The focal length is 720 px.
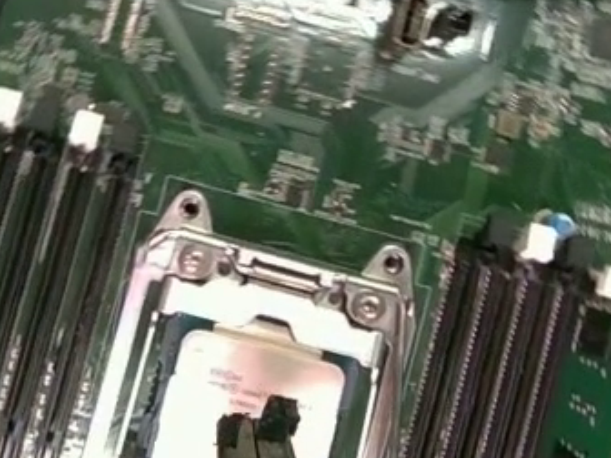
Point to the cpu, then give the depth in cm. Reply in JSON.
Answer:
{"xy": [231, 373], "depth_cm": 18.7}

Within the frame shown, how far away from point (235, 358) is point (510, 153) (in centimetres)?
9.3

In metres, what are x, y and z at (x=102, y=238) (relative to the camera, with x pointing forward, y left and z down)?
(0.186, 0.053, 0.003)

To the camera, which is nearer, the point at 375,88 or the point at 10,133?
the point at 10,133

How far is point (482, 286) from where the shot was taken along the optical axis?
7.88 inches

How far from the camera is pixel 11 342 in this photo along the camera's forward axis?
183mm

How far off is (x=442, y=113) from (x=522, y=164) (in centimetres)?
2.6

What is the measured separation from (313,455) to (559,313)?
2.93 inches

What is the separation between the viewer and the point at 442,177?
202mm

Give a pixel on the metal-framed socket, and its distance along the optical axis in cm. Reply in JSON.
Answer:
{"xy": [270, 273], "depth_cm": 19.0}

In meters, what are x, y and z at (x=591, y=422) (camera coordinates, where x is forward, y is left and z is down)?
(0.186, -0.067, 0.046)

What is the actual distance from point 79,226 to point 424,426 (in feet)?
0.346

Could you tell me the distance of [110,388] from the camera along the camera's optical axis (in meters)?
0.188

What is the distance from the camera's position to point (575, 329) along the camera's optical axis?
0.658 feet

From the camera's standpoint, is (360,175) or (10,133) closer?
(10,133)

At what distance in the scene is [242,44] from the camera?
0.192 meters

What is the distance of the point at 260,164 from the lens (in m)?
0.194

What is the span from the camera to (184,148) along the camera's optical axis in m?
0.191
